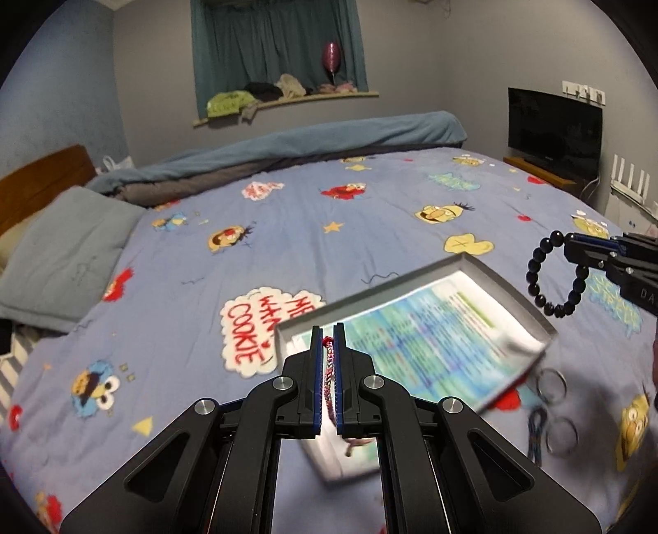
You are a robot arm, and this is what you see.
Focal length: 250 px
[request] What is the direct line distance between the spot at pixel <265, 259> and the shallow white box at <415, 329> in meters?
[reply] 0.302
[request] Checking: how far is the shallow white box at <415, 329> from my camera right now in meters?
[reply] 0.295
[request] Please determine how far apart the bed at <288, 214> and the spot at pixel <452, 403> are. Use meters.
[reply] 0.603
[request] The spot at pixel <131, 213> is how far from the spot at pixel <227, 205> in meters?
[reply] 0.459
